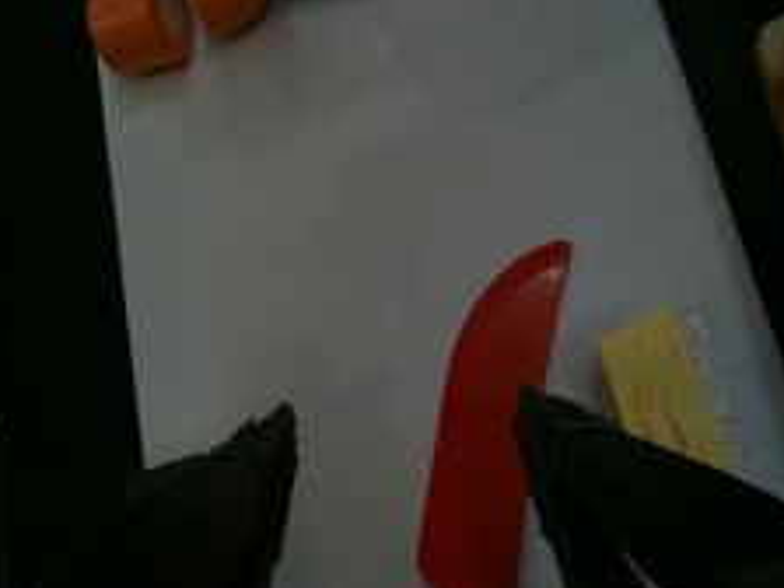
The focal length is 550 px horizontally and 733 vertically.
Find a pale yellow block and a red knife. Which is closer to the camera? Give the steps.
Pale yellow block: pixel (670, 383), depth ≈ 17.7 cm
Red knife: pixel (481, 505), depth ≈ 21.6 cm
Comparison: 17.7 < 21.6
Answer: pale yellow block
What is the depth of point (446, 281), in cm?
23.9
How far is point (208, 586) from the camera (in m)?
0.087
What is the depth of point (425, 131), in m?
0.250
